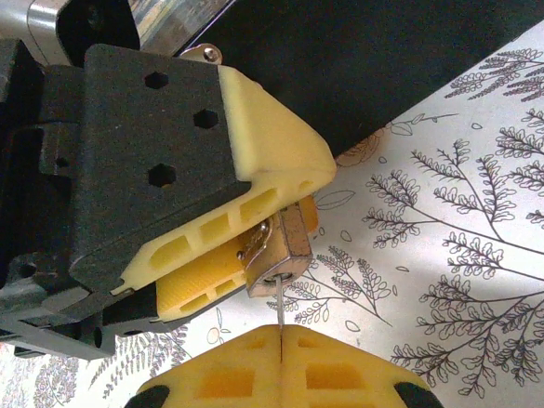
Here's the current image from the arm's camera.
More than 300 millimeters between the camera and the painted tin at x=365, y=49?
no
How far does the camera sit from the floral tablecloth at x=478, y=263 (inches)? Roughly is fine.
About 4 inches.
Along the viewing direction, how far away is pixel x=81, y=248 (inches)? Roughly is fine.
Depth: 3 inches.
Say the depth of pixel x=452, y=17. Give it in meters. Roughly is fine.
Approximately 0.13 meters.
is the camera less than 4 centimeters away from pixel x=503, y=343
no
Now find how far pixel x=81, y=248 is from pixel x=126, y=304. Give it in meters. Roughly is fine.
Best guess: 0.05 meters.
